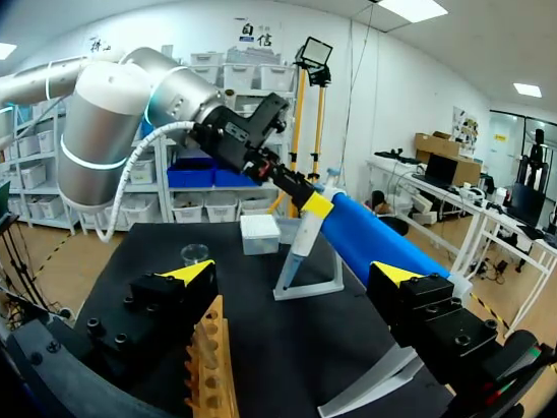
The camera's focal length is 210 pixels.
depth of the spot at (392, 81) relative to the spot at (289, 79), how much more
Round it.
=> About 0.7 meters
Find the distance between the spot at (146, 35) and the camera. Round it.
=> About 1.5 meters
Compare the spot at (242, 88) with the spot at (195, 83): which one is closer to the camera?
=> The spot at (195, 83)
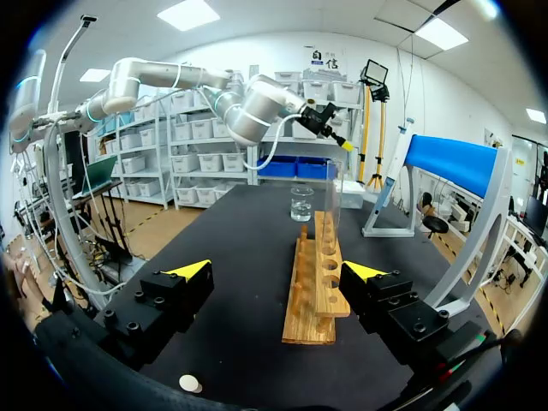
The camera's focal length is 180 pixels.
depth of the spot at (195, 202) relative to the spot at (187, 96), how much more
Round it.
=> About 0.5 meters
Find the distance between the spot at (140, 205) and the camera. Round it.
=> About 2.5 meters
Compare the spot at (170, 152) with the spot at (205, 314): which one is closer to the camera?
=> The spot at (205, 314)
